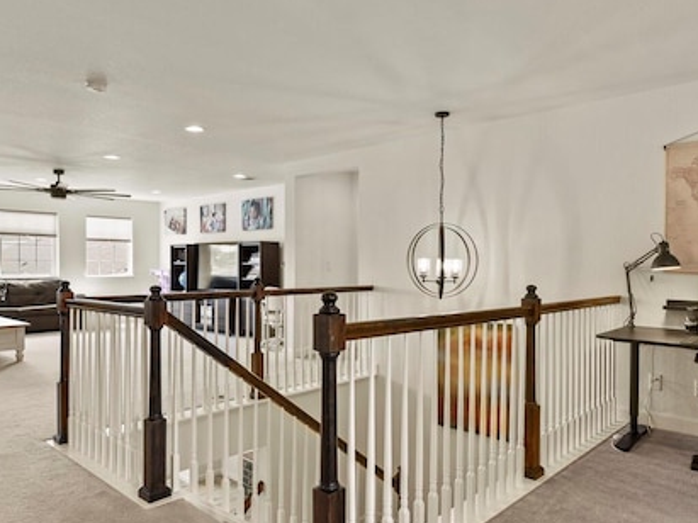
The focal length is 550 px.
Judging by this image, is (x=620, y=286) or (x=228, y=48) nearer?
(x=228, y=48)

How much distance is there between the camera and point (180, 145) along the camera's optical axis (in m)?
6.08

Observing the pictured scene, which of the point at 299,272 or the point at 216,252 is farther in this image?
the point at 216,252

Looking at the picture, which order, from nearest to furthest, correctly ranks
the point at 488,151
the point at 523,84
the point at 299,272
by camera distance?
the point at 523,84 → the point at 488,151 → the point at 299,272

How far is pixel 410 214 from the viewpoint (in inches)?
226

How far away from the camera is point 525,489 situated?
9.62 feet

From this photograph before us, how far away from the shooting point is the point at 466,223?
5297 mm

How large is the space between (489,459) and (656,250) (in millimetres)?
2230

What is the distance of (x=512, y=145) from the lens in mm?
4959

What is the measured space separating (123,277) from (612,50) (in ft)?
32.5

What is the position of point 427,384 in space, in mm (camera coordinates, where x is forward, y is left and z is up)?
(5385, -765, -1215)

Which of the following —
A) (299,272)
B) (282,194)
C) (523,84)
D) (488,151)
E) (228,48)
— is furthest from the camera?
(282,194)

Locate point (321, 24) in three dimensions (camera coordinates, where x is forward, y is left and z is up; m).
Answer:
(3.04, 0.15, 1.31)

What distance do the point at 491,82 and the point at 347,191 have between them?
317cm

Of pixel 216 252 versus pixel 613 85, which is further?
pixel 216 252

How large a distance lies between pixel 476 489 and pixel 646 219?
262 cm

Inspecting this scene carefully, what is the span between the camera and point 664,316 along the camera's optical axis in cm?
411

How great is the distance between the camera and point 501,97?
14.2 ft

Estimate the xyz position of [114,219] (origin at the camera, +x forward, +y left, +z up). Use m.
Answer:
(10.87, 4.70, 0.83)

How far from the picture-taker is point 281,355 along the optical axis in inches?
237

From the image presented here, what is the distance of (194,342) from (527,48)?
8.57ft

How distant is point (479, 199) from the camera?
520cm

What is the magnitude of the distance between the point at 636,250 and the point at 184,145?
15.1 ft
